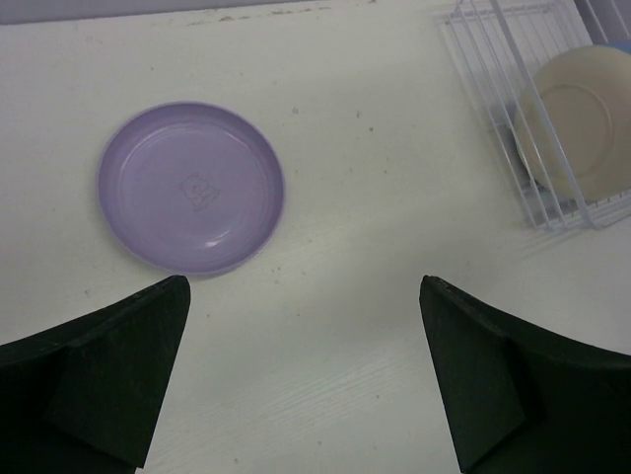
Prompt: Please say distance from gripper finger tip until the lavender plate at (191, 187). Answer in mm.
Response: 328 mm away.

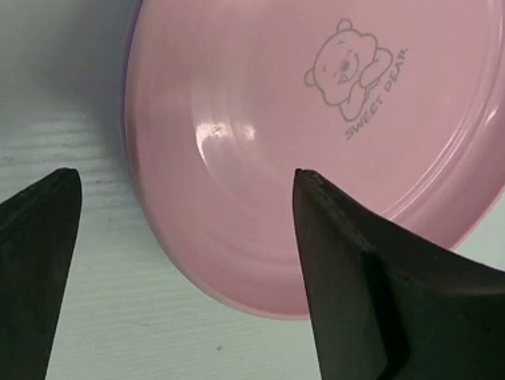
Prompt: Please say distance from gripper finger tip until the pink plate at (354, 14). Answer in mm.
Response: 106 mm away.

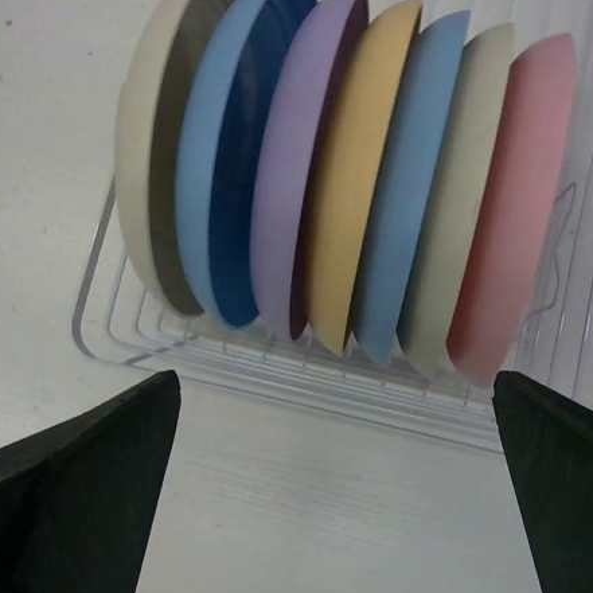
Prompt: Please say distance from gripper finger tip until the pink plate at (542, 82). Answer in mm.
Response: 158 mm away.

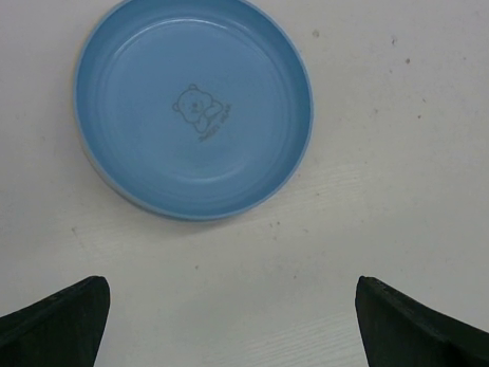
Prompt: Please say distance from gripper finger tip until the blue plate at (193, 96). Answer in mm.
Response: 282 mm away.

